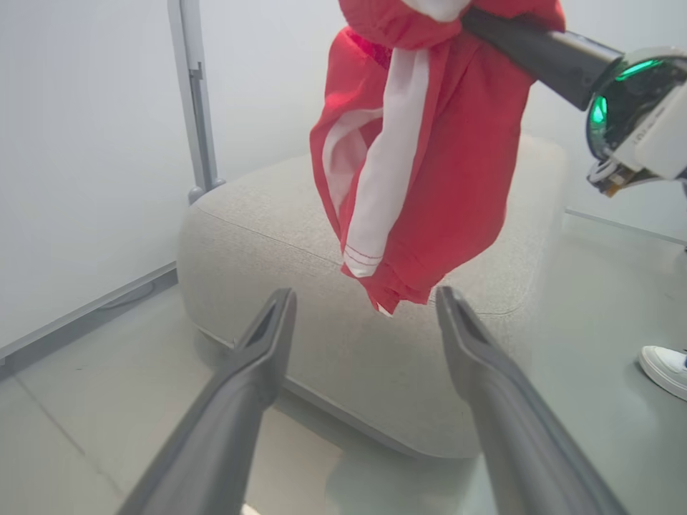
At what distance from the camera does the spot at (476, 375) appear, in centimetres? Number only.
7.3

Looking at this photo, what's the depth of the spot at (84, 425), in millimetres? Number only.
603

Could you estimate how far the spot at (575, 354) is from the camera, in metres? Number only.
0.773

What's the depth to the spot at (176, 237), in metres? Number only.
0.897

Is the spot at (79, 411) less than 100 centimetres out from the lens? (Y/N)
Y

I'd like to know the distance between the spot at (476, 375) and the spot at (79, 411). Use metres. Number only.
0.781

